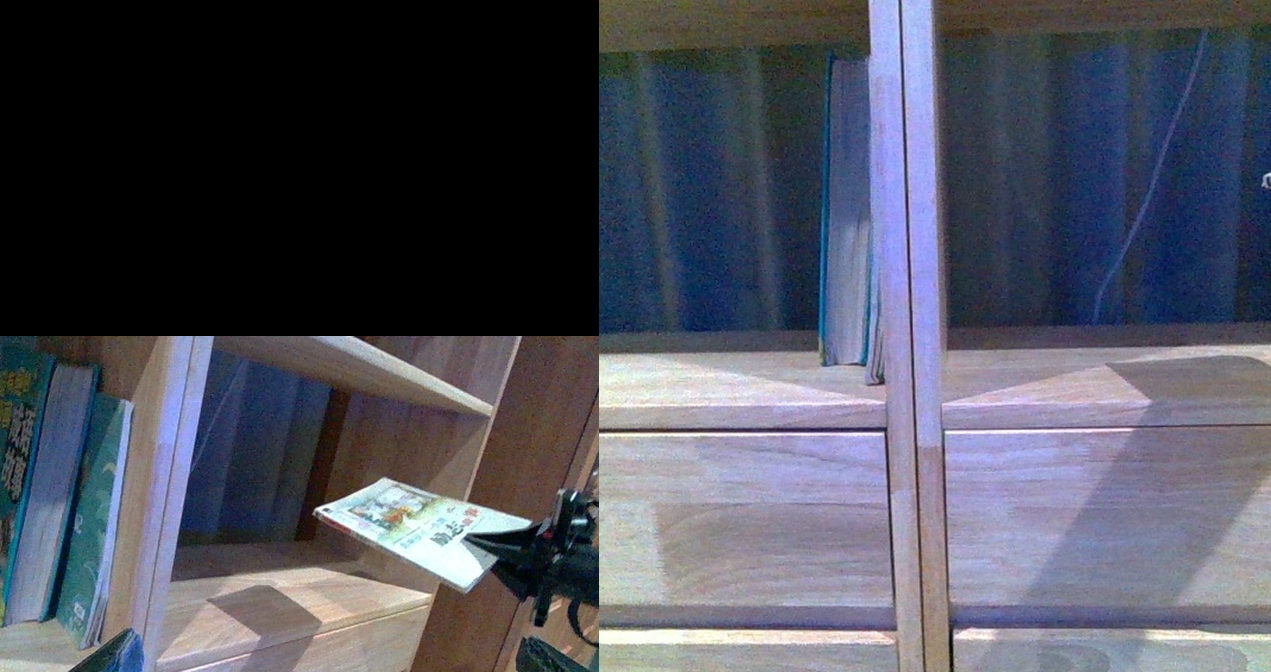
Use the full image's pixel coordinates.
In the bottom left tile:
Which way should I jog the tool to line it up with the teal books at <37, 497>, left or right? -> Looks like left.
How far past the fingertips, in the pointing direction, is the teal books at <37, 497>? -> About 30.5 cm, forward only.
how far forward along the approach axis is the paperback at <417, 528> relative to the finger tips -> Roughly 34.7 cm ahead of the tips.
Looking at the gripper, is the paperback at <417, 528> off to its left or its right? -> The paperback at <417, 528>? right.
